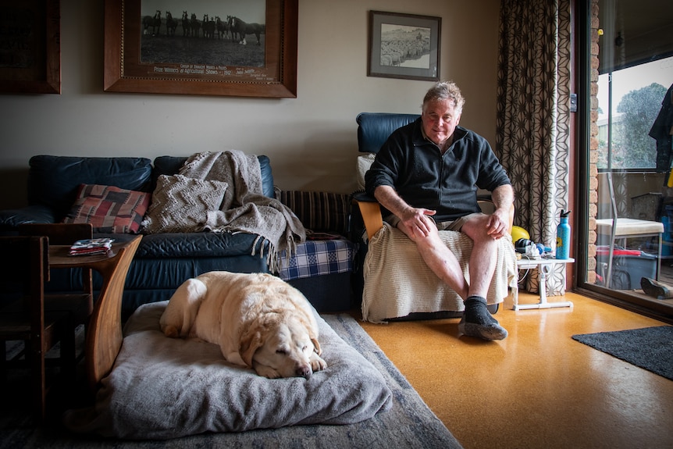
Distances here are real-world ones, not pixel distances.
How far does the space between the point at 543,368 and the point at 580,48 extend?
7.87ft

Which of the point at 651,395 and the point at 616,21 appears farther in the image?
the point at 616,21

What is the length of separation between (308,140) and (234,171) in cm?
76

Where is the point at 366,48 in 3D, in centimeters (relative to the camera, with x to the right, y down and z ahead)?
(23, -136, 372)

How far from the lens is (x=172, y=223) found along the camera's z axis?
2.75m

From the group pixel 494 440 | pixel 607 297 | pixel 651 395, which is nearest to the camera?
pixel 494 440

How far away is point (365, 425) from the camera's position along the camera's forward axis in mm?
1450

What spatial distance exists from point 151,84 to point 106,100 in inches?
13.4

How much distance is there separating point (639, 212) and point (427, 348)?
1.84 m

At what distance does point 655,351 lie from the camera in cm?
216

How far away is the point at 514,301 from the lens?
9.48 feet

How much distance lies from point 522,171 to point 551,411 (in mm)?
2242

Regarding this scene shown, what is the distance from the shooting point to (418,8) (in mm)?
3779

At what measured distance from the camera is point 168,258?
2480mm

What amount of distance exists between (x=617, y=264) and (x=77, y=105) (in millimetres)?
3884

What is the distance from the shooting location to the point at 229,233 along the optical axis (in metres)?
2.56

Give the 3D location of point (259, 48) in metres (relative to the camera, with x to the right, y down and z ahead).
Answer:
(-0.56, -1.29, 3.50)

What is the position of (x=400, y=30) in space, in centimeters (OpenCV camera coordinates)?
(50, -152, 374)

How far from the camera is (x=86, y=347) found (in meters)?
1.49

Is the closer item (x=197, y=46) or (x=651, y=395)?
(x=651, y=395)

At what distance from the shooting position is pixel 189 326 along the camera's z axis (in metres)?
1.92

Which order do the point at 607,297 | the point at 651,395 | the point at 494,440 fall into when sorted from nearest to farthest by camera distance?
the point at 494,440
the point at 651,395
the point at 607,297
